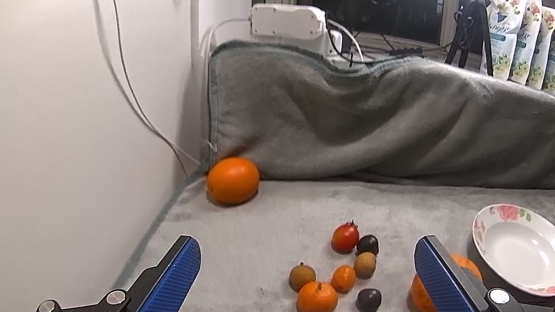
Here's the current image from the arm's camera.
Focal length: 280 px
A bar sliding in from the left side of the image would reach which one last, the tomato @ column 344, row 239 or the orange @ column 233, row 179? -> The tomato
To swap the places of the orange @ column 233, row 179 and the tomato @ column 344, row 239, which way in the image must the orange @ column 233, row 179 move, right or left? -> Right
